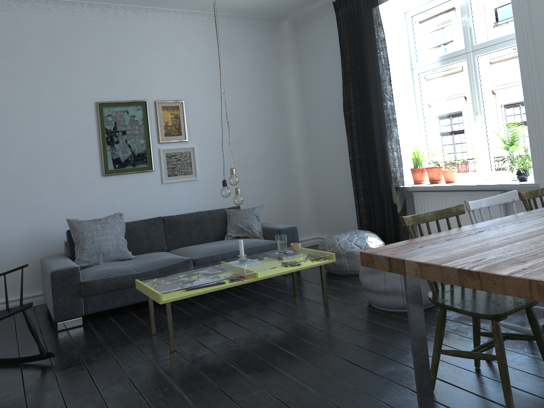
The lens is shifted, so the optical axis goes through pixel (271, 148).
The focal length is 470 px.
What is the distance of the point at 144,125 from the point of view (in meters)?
5.34

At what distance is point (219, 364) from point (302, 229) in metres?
3.65

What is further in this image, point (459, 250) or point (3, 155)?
point (3, 155)

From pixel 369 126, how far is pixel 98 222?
3.00 m

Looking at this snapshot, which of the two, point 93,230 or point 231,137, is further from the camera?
point 231,137

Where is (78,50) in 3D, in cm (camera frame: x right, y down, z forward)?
(-209, -106, 507)

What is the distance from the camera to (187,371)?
269cm

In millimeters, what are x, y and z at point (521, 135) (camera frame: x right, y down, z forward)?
(2326, -117, 4362)

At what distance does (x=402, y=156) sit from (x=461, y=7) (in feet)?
5.50

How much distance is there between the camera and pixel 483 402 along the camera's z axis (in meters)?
2.05

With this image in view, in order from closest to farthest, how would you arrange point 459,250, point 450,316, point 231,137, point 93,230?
point 459,250
point 450,316
point 93,230
point 231,137

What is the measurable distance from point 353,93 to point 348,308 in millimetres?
2643

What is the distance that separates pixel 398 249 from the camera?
1974mm

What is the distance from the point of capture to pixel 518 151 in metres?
4.39

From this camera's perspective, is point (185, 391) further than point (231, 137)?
No

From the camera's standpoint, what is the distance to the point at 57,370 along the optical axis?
292 cm

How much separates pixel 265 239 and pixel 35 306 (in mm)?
2377

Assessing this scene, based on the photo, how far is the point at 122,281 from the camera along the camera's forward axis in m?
3.94

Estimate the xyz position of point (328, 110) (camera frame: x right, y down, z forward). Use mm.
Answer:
(725, -491, 6050)

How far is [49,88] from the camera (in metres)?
4.88

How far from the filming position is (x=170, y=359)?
9.52 ft

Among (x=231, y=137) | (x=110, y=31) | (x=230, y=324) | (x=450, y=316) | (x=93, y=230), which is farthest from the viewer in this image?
(x=231, y=137)

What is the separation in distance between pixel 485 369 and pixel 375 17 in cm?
364
